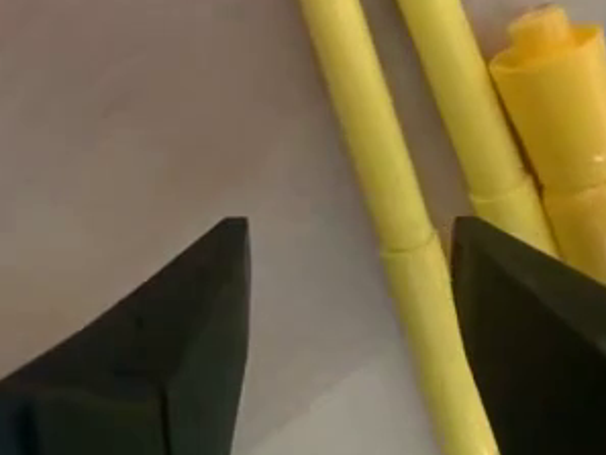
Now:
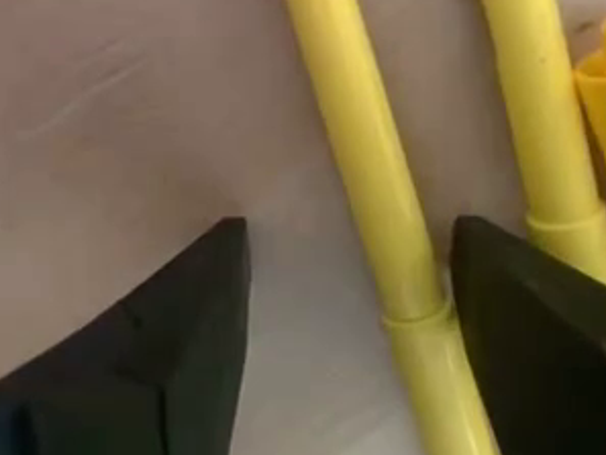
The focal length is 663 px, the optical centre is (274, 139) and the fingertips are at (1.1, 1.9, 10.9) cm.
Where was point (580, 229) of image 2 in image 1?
[512, 198]
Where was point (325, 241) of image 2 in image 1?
[325, 189]
